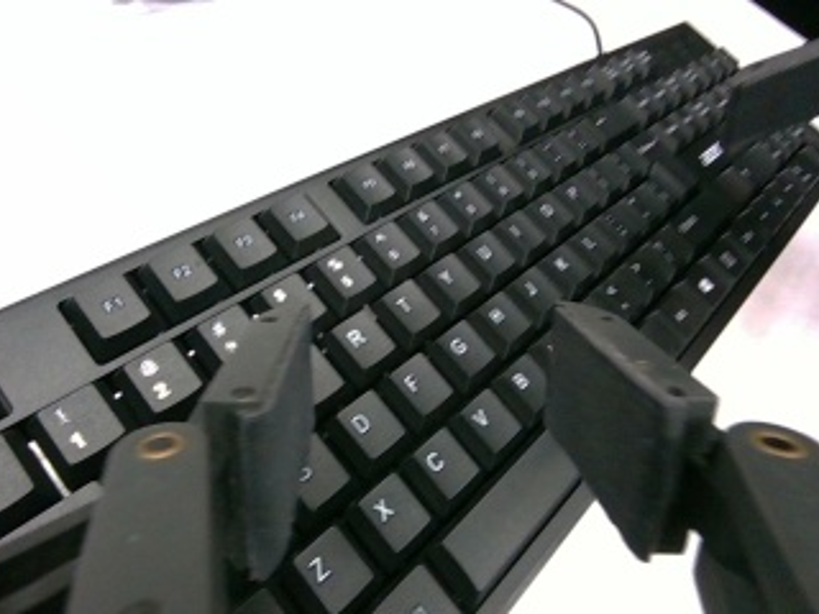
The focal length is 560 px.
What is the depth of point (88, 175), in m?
0.176
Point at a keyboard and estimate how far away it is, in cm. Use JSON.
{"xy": [569, 195], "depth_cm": 21.1}
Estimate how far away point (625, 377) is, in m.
0.079
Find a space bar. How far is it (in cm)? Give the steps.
Position in the image: (474, 556)
Edges: (485, 498), (528, 538)
Apparent size = sqrt((528 - 485)^2 + (538 - 498)^2) = 59 px
Physical size ≈ 1.5 cm
Distance = focal length * physical size / apparent size = 560 * 1.5 / 59 = 14.2 cm
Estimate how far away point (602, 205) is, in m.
0.218
